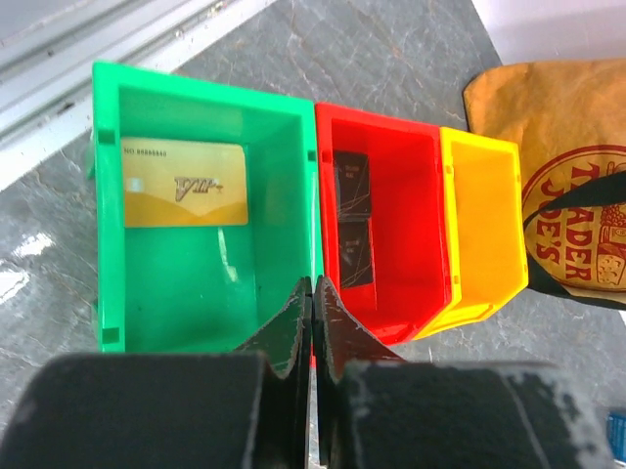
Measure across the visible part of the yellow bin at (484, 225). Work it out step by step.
Real size ≈ 18.1 cm
Edges: (469, 322), (492, 139)
Size in pixels = √((492 - 469)² + (322 - 139)²) = 184 px
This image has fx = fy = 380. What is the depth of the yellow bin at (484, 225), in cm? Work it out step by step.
Distance = focal length · real size / size in pixels = 380 · 18.1 / 184 = 37.4 cm
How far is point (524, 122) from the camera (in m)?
0.414
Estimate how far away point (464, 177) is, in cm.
41.0
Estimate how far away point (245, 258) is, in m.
0.284
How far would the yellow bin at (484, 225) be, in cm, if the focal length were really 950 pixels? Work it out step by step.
Distance = focal length · real size / size in pixels = 950 · 18.1 / 184 = 93.5 cm
